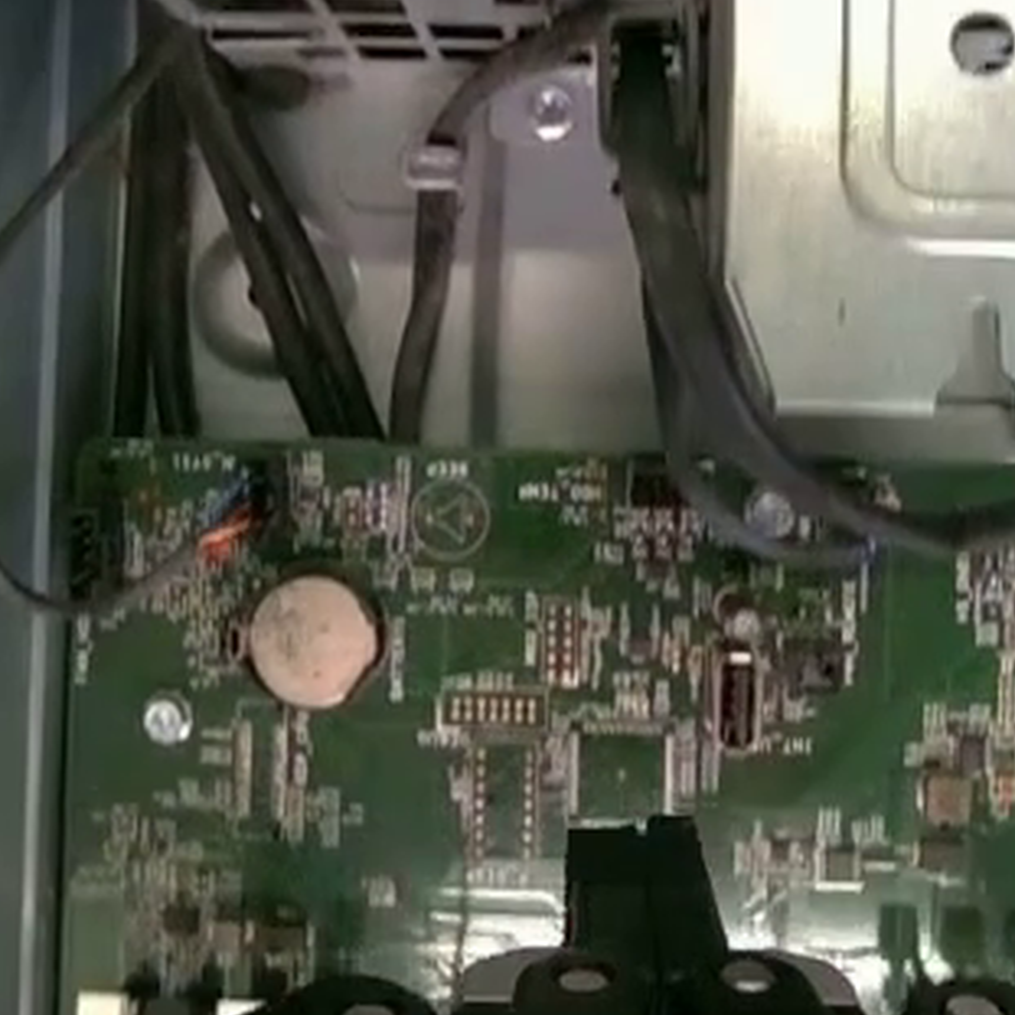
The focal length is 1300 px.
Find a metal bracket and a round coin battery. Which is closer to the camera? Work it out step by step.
Metal bracket: at (974, 37), depth ≈ 12.7 cm
Round coin battery: at (311, 641), depth ≈ 20.0 cm
Depths: 12.7 < 20.0
Closer to the camera: metal bracket
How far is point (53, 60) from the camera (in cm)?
19.8
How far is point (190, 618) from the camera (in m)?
0.207
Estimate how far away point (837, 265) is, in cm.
12.4
